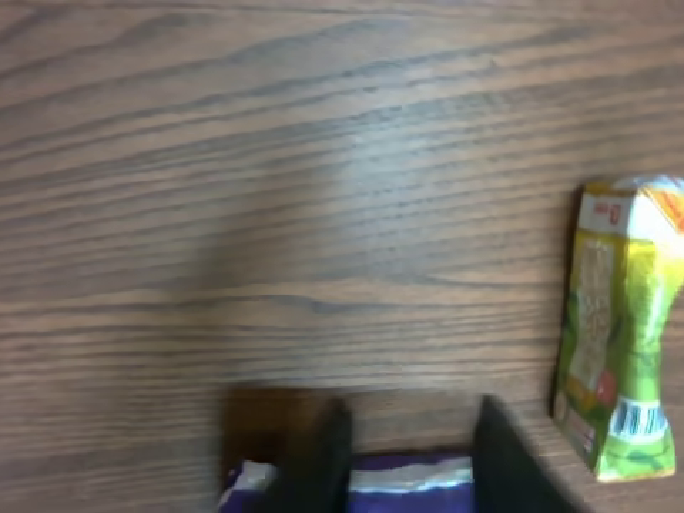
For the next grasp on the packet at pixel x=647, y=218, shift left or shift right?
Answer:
From what I can see, right.
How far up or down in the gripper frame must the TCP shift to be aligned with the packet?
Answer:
A correction of 0.5 cm up.
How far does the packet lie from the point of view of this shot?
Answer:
Roughly 18.4 cm.
